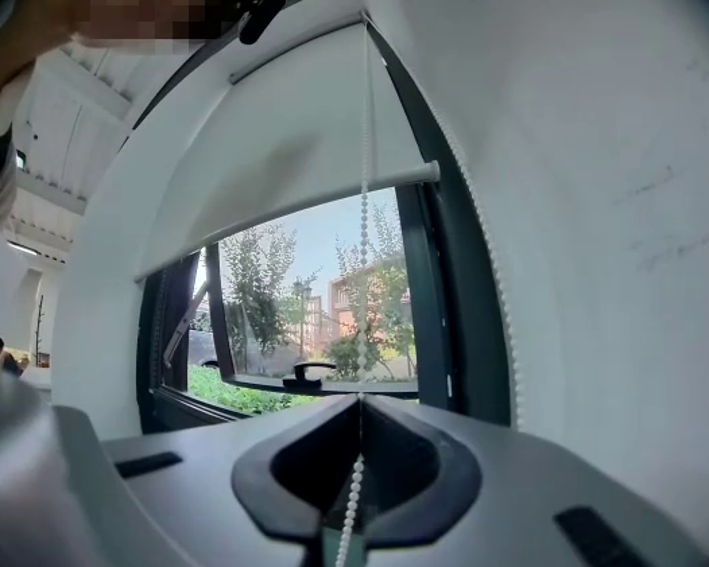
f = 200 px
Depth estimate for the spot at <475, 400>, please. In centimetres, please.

14.2 centimetres.

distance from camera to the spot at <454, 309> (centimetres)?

19.4 centimetres.

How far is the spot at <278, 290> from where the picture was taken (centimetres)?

55.2 centimetres.

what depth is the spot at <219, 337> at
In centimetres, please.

60.5 centimetres.

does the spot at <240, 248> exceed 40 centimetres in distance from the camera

Yep.

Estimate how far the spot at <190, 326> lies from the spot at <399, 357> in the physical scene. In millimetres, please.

635 millimetres.

